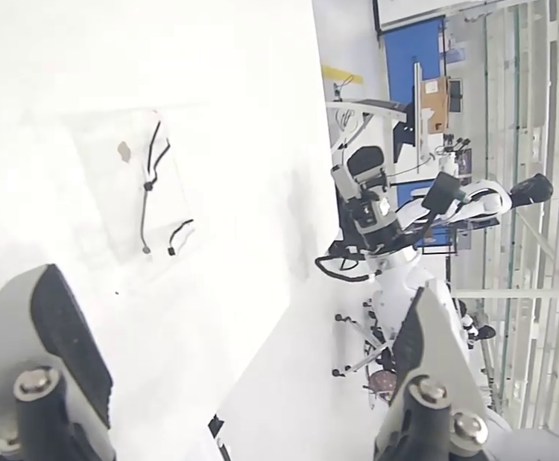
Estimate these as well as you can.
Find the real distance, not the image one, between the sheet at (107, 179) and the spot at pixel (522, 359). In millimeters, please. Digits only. 6683
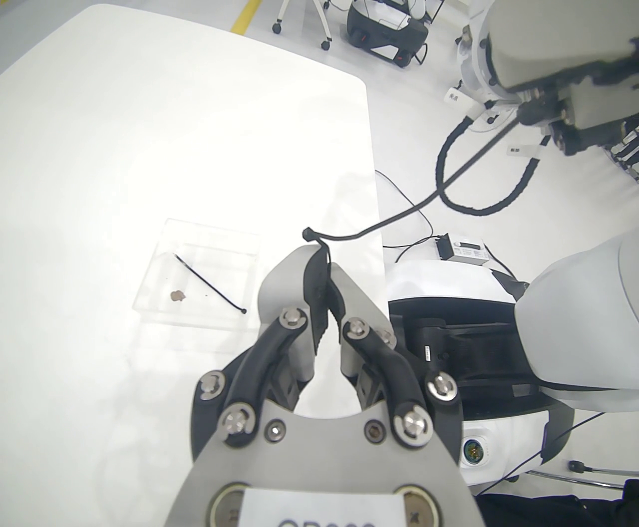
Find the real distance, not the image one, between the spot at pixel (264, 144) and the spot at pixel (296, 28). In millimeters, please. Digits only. 2350
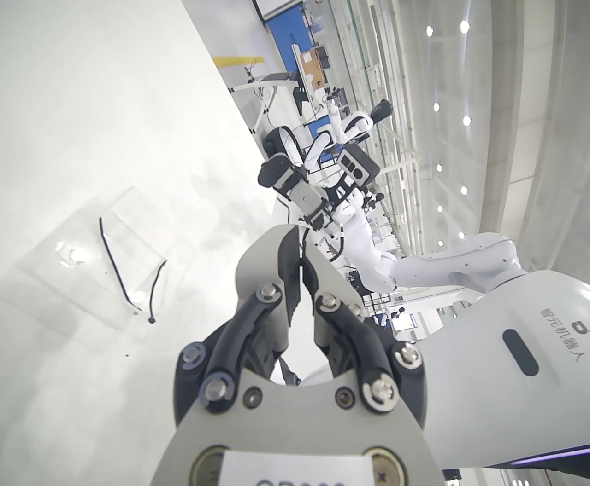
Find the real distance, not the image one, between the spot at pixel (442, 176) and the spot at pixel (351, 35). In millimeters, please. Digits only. 3800
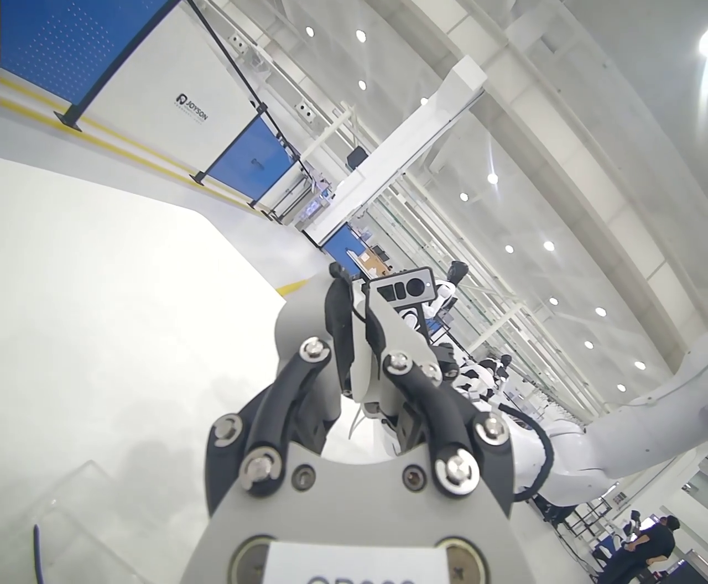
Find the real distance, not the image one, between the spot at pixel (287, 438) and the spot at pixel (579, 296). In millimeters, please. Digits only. 6240
